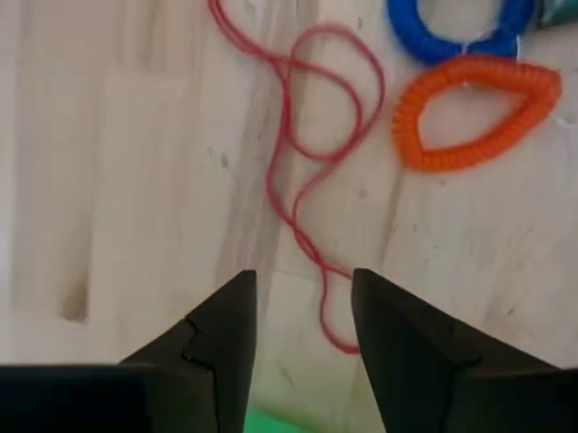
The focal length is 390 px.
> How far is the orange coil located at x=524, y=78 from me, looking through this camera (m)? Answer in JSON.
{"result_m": 0.14}
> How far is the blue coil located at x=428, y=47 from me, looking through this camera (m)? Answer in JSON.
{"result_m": 0.15}
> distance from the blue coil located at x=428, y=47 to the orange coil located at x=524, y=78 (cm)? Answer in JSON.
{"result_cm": 4}
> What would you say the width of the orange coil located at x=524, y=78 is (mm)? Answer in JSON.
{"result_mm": 41}
